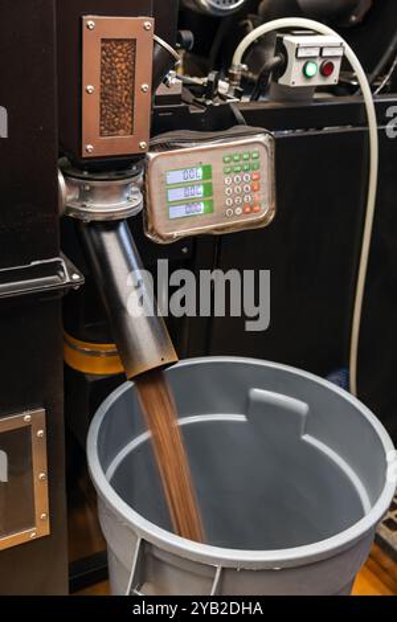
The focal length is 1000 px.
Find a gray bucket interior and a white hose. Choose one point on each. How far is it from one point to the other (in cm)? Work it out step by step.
Gray bucket interior: at (254, 455), depth ≈ 195.5 cm
White hose: at (373, 160), depth ≈ 198.0 cm
Difference across the image ≈ 62.6 cm
Depth difference = 198.0 - 195.5 = 2.5 cm
Total distance = sqrt(difference across the image^2 + depth difference^2) = sqrt(62.6^2 + 2.5^2) = 62.6 cm
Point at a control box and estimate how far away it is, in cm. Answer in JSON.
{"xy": [211, 188], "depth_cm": 177.6}
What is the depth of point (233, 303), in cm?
200.6
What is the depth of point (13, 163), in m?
1.479
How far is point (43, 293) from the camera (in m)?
1.569
